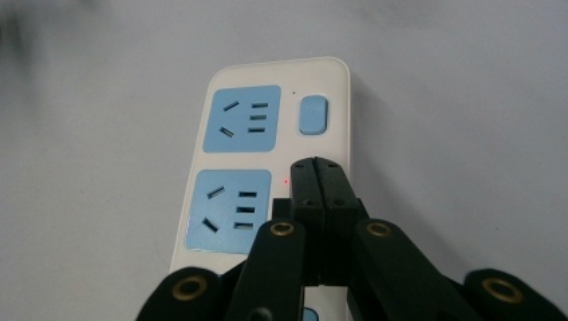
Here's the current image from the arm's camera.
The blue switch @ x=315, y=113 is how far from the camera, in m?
0.123 metres.
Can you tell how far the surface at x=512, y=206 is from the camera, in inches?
4.7 inches, roughly.
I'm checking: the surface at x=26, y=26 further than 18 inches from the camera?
no
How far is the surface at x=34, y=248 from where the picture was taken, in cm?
The surface at x=34, y=248 sits about 17.4 centimetres away.
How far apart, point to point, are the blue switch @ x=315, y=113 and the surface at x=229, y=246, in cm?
Best guess: 6.4 centimetres.
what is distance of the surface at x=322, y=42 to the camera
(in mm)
Roughly 176 millimetres.
